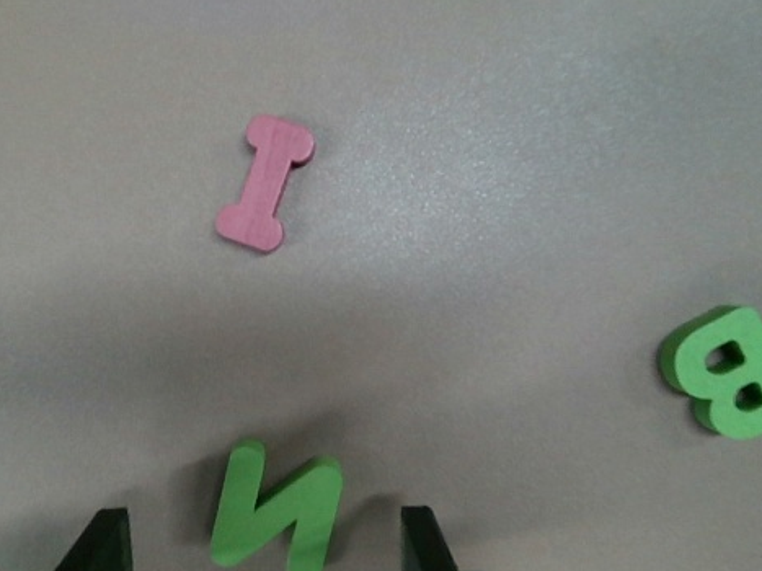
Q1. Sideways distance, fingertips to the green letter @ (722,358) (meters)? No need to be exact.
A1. That's 0.12 m right.

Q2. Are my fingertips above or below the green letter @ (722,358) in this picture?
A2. In the picture, the fingertips are below the green letter @ (722,358).

